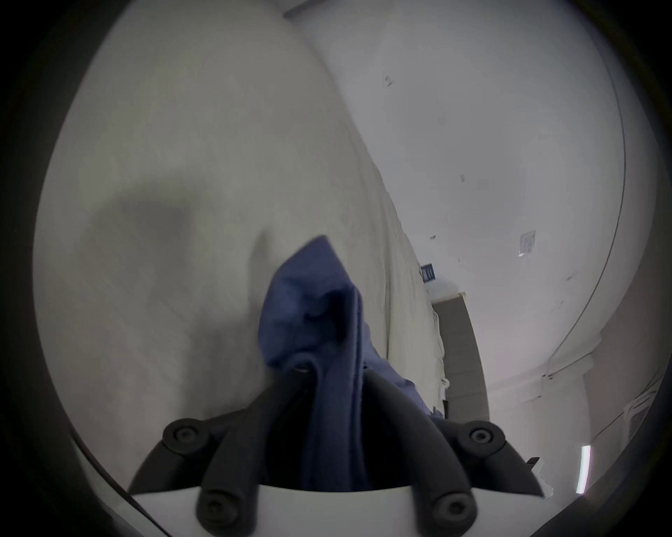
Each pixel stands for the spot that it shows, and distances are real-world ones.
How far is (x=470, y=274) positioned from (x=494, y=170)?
0.841m

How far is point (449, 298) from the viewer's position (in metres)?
1.466

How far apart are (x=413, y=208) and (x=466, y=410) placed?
1.266 metres

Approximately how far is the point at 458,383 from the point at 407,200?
117.0 centimetres

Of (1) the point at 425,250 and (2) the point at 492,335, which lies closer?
(1) the point at 425,250

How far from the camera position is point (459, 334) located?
119.3 cm

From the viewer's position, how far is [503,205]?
37.80 inches

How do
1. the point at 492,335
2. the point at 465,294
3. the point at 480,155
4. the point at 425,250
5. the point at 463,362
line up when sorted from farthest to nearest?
1. the point at 492,335
2. the point at 465,294
3. the point at 425,250
4. the point at 463,362
5. the point at 480,155

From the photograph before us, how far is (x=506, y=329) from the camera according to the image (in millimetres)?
1768

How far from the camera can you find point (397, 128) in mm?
827

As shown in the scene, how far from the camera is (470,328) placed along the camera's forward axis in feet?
3.889

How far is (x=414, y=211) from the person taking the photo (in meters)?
1.132

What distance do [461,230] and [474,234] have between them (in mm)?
118

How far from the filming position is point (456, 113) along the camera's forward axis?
27.38 inches

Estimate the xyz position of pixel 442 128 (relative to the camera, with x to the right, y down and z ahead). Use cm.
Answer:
(55.4, -73.9, 77.4)

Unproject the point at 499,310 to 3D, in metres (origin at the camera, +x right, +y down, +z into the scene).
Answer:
(1.709, 0.432, 1.591)

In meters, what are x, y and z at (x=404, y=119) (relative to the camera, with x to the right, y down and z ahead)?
(0.348, -0.765, 0.787)

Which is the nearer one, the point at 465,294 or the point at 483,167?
the point at 483,167

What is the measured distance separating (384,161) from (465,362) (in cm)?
132.6

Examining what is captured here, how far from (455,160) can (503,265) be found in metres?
0.998

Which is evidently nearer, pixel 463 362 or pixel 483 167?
pixel 483 167

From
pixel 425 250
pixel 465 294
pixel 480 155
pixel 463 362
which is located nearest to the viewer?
pixel 480 155

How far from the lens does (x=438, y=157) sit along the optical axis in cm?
88.6
